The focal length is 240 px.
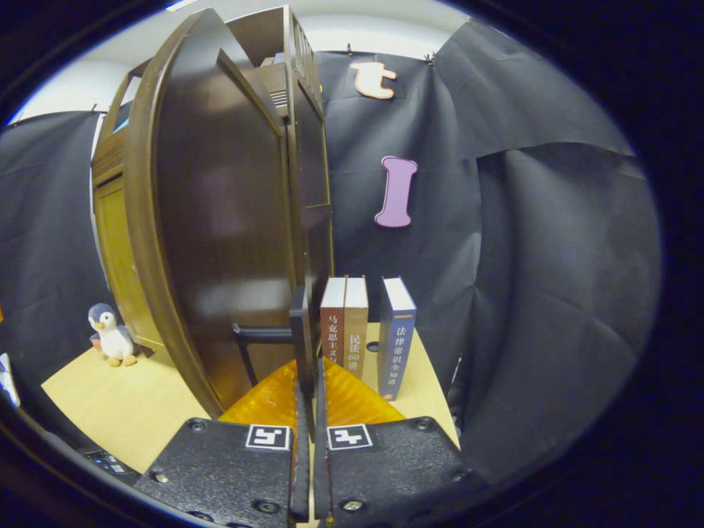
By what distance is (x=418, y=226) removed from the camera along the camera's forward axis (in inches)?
36.32

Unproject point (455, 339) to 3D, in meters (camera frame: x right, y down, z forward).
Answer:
(0.536, 0.417, 1.045)

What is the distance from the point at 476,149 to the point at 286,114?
756 mm

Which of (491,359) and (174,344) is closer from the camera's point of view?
(174,344)

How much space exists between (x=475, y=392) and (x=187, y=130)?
1124 millimetres

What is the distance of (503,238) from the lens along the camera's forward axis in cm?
68.3

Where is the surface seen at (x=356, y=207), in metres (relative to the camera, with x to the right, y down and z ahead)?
(0.021, -0.249, 0.884)

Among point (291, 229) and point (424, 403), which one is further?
point (424, 403)

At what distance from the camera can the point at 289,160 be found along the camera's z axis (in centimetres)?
30.2

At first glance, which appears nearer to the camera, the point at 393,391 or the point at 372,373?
the point at 393,391

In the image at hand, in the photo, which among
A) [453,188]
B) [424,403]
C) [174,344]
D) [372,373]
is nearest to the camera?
[174,344]

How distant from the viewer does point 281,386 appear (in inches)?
4.05

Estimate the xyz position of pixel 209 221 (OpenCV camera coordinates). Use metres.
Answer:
(-0.069, -0.024, 0.098)

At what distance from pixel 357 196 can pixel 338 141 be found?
0.266 m

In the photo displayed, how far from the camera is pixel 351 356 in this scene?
42.2 cm

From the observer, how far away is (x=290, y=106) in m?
0.269

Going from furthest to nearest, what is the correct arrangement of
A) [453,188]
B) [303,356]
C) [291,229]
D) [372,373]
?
[453,188]
[372,373]
[291,229]
[303,356]

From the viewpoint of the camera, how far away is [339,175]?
843mm

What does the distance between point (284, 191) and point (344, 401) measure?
0.961 feet

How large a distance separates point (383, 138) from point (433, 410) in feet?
3.322

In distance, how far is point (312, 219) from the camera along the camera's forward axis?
39.4cm

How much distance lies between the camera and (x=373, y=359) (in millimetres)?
610

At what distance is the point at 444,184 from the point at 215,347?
994 millimetres
